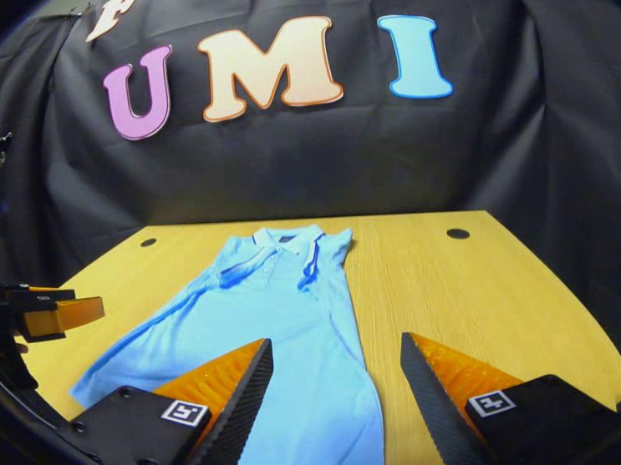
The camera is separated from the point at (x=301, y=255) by 21.6 inches.
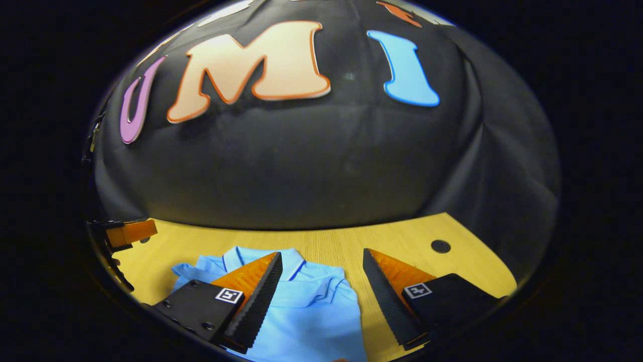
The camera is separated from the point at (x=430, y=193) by 15.4 inches.
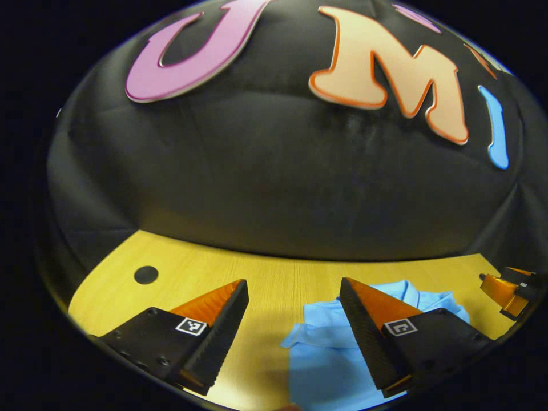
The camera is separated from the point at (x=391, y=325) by 2.1 inches.
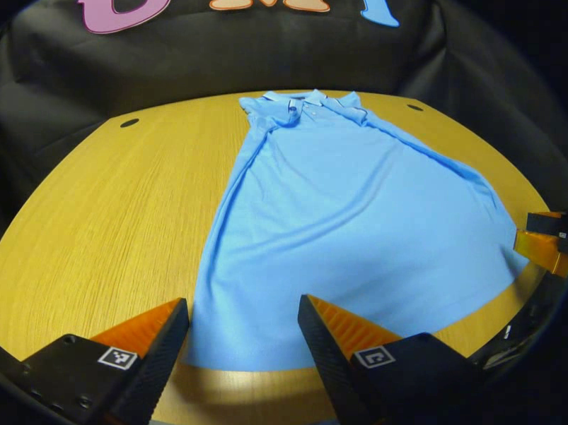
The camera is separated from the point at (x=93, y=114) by 17.2 inches.
